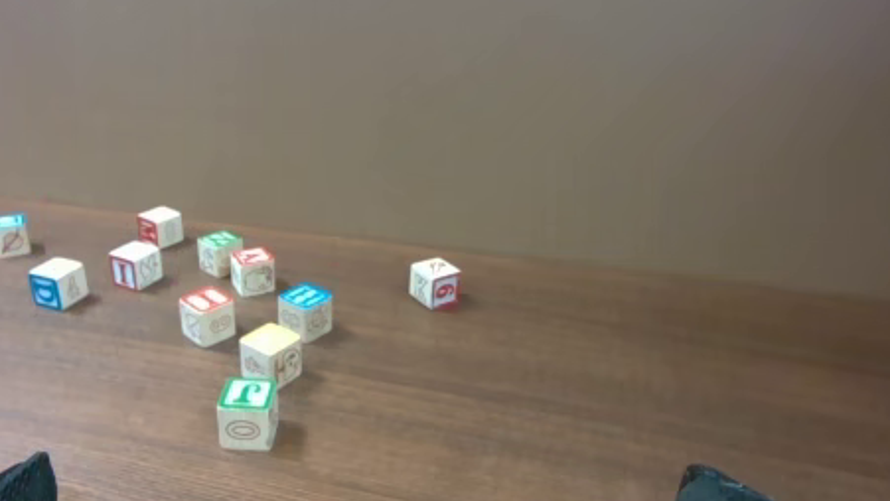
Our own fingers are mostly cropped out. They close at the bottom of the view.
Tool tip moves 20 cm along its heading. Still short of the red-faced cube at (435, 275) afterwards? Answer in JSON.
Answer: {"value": true}
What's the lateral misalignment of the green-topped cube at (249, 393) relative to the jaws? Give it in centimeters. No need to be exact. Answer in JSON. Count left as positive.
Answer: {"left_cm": 7}
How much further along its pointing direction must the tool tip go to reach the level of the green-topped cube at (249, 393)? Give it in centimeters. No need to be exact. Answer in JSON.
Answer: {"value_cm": 23}
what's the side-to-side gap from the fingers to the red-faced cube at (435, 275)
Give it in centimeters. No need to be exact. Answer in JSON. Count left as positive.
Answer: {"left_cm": -5}
